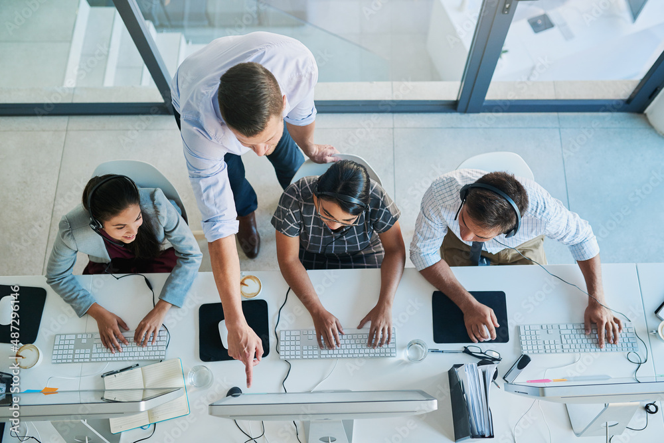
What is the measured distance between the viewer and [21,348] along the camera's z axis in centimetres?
168

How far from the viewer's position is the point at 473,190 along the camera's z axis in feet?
5.08

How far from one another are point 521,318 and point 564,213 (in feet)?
1.43

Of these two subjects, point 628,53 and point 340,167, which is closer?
point 340,167

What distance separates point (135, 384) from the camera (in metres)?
1.65

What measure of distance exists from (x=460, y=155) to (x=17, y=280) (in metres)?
2.40

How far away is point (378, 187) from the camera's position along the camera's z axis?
1722mm

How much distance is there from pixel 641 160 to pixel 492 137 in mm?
914

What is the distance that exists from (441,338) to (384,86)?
1.81 metres

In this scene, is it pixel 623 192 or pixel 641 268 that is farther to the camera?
pixel 623 192

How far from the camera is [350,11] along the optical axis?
266cm

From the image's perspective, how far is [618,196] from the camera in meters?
2.69

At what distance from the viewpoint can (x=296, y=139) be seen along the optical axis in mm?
1960

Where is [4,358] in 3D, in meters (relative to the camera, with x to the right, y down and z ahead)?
(-1.24, 0.52, 1.68)

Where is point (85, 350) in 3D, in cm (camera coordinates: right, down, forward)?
(-94, 49, 169)

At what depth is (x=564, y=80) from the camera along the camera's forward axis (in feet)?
9.68

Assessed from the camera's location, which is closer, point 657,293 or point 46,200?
point 657,293

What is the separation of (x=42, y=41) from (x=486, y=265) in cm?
292

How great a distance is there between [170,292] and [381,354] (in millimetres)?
842

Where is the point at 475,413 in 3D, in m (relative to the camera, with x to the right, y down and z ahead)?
(0.49, 0.66, 1.53)

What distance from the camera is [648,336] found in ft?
5.49
